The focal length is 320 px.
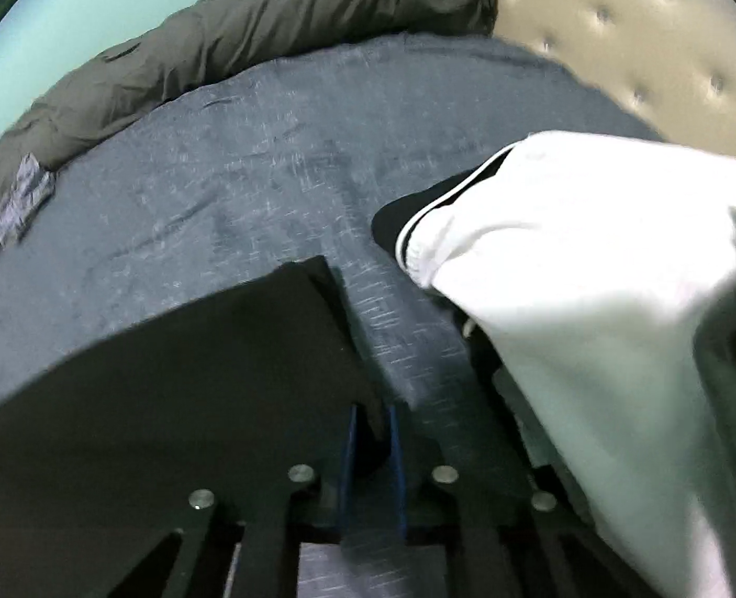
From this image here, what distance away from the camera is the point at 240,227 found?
0.234 meters

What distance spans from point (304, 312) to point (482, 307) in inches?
3.79

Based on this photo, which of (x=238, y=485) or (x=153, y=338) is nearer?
(x=238, y=485)

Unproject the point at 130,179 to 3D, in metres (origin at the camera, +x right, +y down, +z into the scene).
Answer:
(-0.305, -0.163, 0.309)

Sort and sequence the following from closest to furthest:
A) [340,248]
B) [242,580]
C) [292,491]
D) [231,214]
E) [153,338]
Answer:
1. [242,580]
2. [292,491]
3. [153,338]
4. [340,248]
5. [231,214]

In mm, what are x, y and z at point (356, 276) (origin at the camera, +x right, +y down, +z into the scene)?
(-7, -14, 201)

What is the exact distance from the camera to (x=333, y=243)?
0.217 m

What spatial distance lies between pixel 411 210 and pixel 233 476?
0.149 meters

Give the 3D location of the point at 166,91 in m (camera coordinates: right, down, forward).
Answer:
(-0.366, -0.391, 0.410)

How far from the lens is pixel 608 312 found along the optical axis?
2.49 inches

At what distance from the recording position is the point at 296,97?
37.0 cm

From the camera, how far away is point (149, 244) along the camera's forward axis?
0.237 metres

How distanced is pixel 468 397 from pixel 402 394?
3.4 centimetres

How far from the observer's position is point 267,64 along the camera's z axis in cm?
47.1

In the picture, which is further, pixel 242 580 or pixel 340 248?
pixel 340 248

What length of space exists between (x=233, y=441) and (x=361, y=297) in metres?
0.109

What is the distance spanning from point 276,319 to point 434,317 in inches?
3.47

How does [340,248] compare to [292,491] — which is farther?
[340,248]

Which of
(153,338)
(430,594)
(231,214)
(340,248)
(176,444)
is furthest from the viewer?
(231,214)

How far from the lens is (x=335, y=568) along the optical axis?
109 millimetres

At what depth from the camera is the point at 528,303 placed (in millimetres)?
83

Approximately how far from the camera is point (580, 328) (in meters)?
0.070

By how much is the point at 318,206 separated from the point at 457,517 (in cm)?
22.6
